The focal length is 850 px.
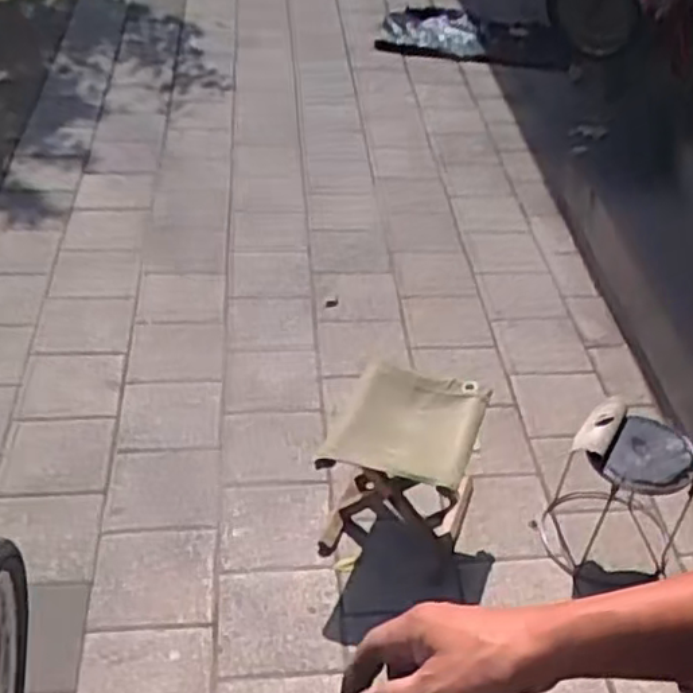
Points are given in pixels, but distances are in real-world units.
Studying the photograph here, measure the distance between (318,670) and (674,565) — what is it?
795 millimetres

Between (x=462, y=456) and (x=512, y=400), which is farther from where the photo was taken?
(x=512, y=400)

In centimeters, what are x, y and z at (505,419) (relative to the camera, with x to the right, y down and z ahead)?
(38.4, 17.8, 203.1)

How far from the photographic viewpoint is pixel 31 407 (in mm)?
1985

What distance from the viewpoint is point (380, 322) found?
7.584 ft

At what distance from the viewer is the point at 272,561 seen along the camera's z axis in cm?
171.7

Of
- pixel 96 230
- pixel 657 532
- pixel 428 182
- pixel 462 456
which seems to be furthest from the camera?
pixel 428 182

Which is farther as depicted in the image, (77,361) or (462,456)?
(77,361)

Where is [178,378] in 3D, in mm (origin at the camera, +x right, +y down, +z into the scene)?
(-409, 85, 2115)

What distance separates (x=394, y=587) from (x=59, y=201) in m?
1.554

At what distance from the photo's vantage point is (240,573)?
1.684 metres

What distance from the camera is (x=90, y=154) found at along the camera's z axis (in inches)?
109.19

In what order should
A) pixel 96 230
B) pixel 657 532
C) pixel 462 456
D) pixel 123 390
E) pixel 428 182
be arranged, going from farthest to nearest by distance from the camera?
1. pixel 428 182
2. pixel 96 230
3. pixel 123 390
4. pixel 657 532
5. pixel 462 456

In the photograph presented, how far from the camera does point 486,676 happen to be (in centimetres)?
49.7

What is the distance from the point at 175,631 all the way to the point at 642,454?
0.964 m

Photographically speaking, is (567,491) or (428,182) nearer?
(567,491)

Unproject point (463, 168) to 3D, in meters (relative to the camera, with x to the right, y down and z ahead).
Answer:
(0.389, -0.570, 2.893)

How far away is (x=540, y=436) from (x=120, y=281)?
1182 millimetres

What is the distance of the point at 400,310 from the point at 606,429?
0.839 m

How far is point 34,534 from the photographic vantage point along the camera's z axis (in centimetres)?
172.7

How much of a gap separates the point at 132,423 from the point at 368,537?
62.8 centimetres

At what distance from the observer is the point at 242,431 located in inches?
78.22

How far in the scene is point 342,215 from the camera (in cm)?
279.9
